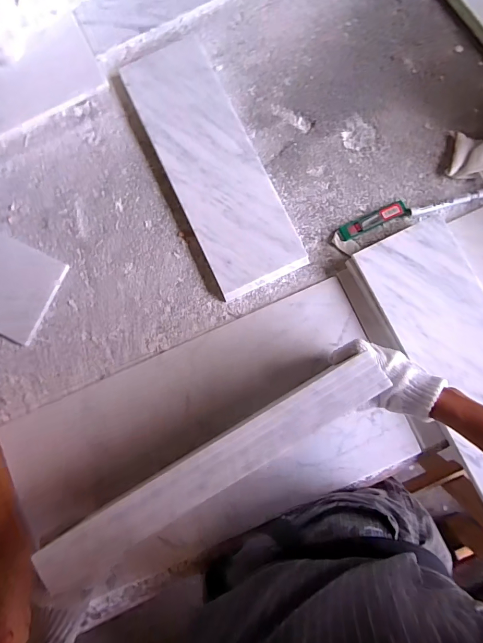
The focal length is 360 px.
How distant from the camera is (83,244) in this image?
0.632m

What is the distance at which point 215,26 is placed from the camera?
2.210ft

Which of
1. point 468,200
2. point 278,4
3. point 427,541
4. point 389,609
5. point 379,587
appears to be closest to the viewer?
point 389,609

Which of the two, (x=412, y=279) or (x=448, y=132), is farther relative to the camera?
(x=448, y=132)

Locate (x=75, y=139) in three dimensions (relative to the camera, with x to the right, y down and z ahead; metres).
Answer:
(-0.303, -0.332, 0.656)

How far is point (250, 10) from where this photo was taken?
0.677 m

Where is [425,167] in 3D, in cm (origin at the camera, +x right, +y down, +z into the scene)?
(31.6, -26.6, 61.7)

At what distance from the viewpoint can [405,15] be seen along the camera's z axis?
0.651 meters

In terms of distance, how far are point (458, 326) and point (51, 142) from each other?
0.763m

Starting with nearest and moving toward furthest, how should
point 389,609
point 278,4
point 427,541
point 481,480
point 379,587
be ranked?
point 389,609 → point 379,587 → point 427,541 → point 481,480 → point 278,4

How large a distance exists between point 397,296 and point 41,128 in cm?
69.9

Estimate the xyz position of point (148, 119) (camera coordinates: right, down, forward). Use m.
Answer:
(-0.163, -0.355, 0.631)

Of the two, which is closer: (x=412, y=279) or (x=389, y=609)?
(x=389, y=609)

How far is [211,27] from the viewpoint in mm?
673

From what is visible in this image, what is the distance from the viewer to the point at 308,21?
2.187 feet

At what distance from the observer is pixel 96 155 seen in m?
0.652

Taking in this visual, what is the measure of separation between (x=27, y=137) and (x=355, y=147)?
0.601 m

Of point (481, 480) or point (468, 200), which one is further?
point (468, 200)

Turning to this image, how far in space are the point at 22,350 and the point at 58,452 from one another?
0.606 ft

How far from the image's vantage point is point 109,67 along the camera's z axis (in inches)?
26.50

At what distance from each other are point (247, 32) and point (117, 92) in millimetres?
268

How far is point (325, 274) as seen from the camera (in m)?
0.602

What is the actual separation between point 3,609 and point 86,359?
34.3 cm
